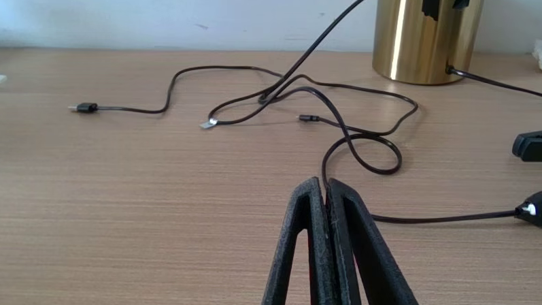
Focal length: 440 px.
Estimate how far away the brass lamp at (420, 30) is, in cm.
52.3
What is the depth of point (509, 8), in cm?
60.1
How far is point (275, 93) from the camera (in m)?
0.529
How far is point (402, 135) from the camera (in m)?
0.456
